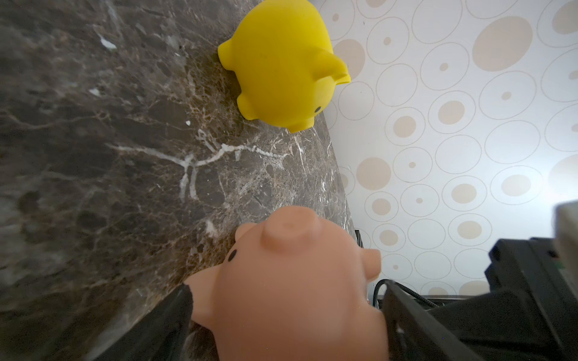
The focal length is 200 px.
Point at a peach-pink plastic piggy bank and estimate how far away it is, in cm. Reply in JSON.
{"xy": [280, 302], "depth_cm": 8.8}
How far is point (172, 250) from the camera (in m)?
0.123
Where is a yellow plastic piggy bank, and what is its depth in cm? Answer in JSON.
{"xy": [278, 51], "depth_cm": 17.6}
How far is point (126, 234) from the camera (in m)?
0.104
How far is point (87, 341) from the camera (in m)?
0.084
